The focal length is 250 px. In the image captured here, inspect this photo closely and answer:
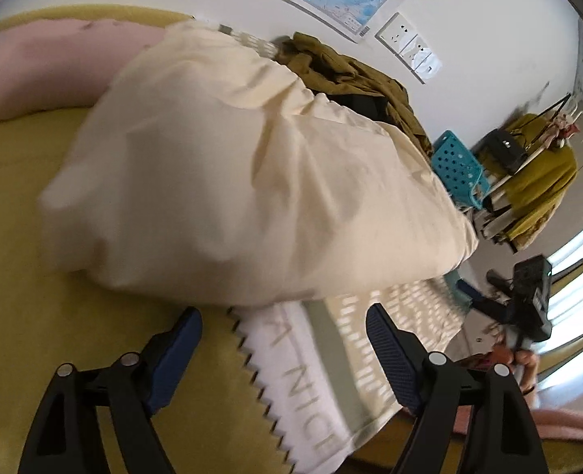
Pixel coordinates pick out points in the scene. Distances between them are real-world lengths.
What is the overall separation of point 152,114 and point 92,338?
112mm

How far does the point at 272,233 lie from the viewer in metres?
0.119

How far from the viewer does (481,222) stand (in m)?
1.068

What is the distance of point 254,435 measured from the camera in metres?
0.096

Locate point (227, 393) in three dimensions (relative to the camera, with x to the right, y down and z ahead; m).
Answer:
(-0.031, 0.078, 0.104)

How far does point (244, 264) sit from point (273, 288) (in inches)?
0.86

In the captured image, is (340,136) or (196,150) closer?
(196,150)

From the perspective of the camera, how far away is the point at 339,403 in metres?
0.129

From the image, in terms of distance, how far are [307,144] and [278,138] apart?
28 mm

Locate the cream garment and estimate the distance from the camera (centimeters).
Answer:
(250, 166), 12.3 centimeters

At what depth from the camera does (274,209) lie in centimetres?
12.3

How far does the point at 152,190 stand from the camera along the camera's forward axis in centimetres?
8.9

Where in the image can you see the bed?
(18,309)

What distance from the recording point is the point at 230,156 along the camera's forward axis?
4.49 inches

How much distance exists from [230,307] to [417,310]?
7.77 inches

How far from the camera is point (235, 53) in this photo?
16.9 cm

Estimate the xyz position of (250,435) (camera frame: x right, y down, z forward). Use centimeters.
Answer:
(-2.0, 10.0, 9.5)

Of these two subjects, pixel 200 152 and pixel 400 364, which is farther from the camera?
pixel 200 152

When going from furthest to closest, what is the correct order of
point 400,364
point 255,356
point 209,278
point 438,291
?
point 438,291 → point 255,356 → point 209,278 → point 400,364
